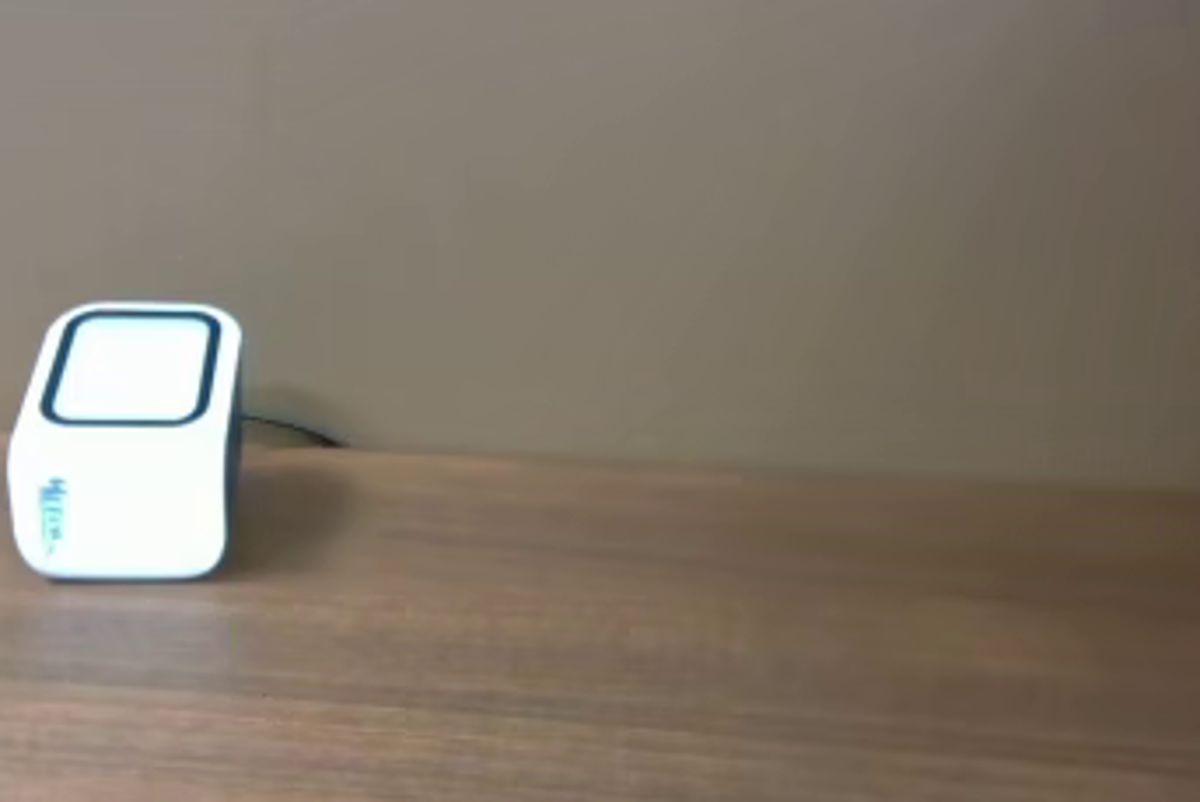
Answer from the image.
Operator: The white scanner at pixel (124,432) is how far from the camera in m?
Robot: approx. 0.480 meters
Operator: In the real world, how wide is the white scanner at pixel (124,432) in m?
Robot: approx. 0.093 meters
